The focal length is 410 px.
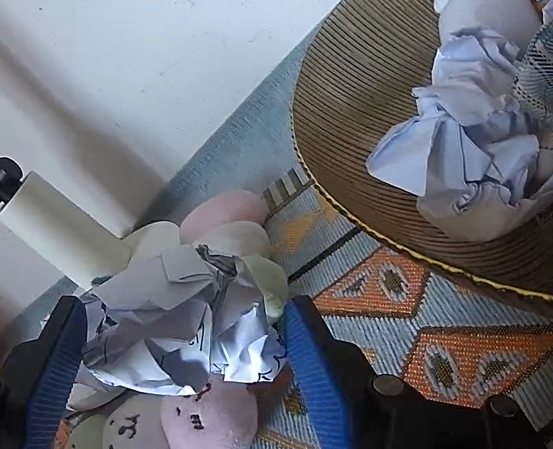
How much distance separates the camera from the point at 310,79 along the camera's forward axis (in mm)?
184

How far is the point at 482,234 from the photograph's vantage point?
0.358 ft

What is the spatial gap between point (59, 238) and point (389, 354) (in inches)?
9.39

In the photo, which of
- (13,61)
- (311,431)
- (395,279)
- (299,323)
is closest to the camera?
(299,323)

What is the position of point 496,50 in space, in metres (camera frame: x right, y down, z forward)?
(0.072, -0.050, 0.110)

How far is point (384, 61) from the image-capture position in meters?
0.215

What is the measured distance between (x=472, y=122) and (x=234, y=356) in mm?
89

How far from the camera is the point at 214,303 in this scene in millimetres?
114

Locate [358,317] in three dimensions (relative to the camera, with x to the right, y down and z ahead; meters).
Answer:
(0.036, 0.040, 0.175)

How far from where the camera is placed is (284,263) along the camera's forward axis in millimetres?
232

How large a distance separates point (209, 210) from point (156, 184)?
0.114 metres

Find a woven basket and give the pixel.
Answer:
(377, 207)

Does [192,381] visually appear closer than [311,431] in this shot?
Yes

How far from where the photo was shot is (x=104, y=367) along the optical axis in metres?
0.105

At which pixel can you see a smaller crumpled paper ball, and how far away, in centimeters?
(183, 327), 10.9 centimeters

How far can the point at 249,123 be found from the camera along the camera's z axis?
342 millimetres

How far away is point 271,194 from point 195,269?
16.8 cm

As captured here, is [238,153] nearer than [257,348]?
No

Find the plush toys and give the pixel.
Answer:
[169, 434]

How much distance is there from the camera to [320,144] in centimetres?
15.6
